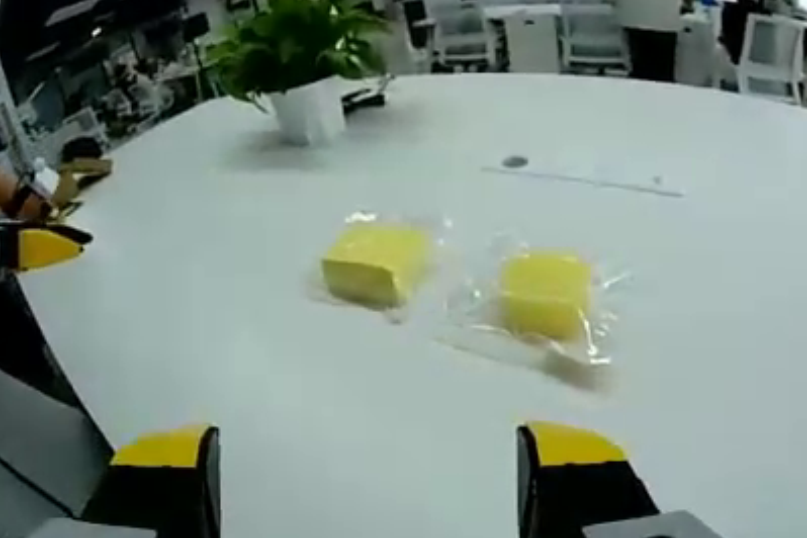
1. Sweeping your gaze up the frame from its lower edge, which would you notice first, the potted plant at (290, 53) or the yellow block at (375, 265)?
the yellow block
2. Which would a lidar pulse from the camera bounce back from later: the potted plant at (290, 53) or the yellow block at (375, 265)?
the potted plant
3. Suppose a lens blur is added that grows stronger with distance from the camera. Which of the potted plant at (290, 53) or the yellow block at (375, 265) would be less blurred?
the yellow block
